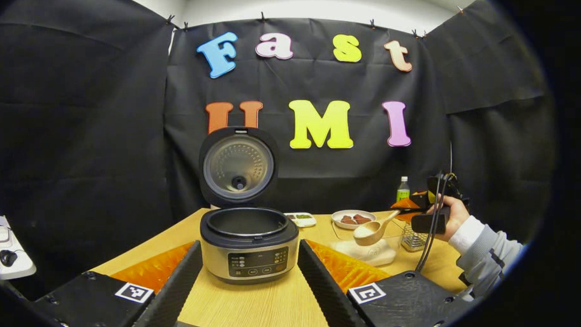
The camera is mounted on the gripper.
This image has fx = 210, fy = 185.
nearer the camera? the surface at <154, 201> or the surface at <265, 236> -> surface at <265, 236>
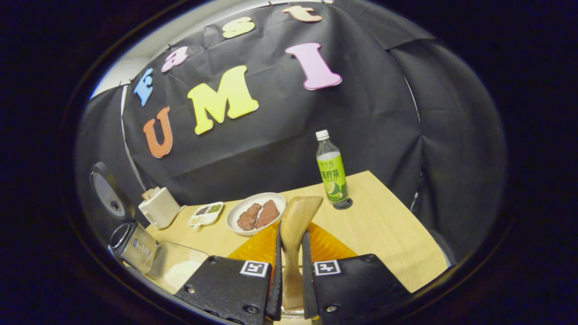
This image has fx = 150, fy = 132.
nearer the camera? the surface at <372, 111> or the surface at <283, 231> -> surface at <283, 231>
